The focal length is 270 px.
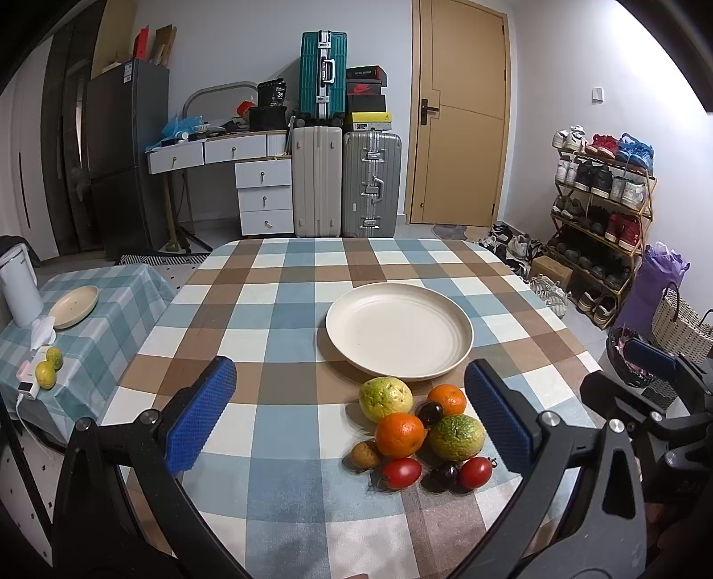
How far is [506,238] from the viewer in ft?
7.541

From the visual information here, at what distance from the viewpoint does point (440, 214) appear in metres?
2.631

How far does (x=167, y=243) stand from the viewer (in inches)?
80.29

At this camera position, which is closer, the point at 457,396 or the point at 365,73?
the point at 457,396

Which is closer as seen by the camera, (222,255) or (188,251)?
(222,255)

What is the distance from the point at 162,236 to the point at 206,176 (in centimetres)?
65.5

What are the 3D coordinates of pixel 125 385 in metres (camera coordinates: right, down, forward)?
(-0.312, 0.147, 0.266)

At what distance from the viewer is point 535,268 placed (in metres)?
1.535

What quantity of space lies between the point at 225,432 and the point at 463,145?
2.832m

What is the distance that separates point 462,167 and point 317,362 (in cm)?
266.7

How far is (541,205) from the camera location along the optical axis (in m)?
2.057

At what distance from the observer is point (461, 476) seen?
19.3 cm

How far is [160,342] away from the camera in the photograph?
35.5 cm

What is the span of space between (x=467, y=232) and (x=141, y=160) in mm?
3023

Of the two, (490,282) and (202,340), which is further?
(490,282)

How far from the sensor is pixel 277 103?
1.556m

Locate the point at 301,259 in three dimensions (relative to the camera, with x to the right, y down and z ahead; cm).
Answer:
(-10.8, -4.7, 61.9)

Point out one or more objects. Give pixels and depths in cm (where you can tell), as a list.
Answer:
- small brown fruit (364, 454): 21.7 cm
- small plate (74, 307)
- empty cream plate (399, 330): 40.7 cm
- white kettle (18, 285)
- shoe rack (602, 214)
